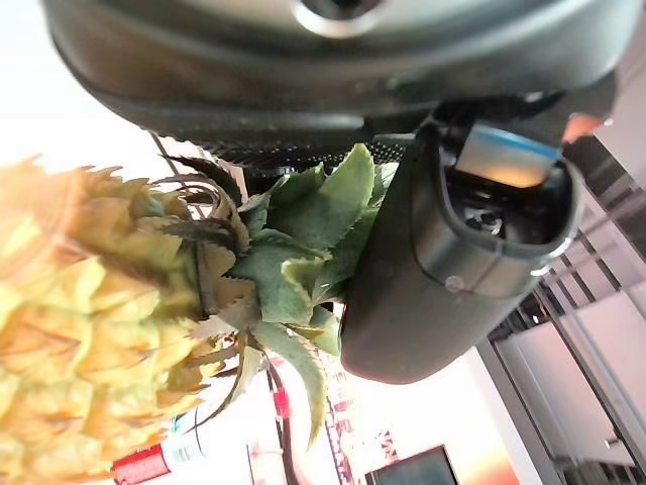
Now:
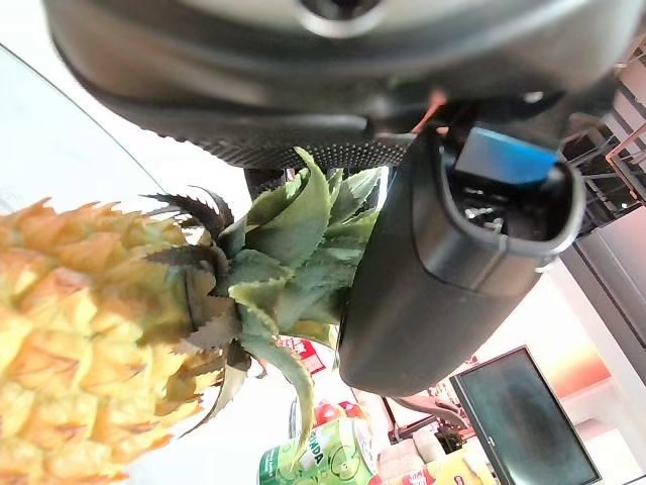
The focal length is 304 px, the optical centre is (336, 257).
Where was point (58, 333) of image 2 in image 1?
moved
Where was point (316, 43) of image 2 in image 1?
on the gripper
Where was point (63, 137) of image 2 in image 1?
out of view
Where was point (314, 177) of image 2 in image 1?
moved
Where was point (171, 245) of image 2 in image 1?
moved
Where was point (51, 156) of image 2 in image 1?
out of view
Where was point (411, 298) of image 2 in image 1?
on the gripper
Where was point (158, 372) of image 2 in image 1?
moved
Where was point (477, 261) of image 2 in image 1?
on the gripper
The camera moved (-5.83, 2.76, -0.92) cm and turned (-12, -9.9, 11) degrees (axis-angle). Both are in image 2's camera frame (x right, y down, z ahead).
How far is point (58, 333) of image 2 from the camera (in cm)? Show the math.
Match in image 1: it moved, so can't triangulate
Depth: about 7.1 cm
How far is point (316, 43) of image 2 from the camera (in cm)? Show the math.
Match in image 1: it moves with the camera, so can't triangulate
Depth: about 4.3 cm
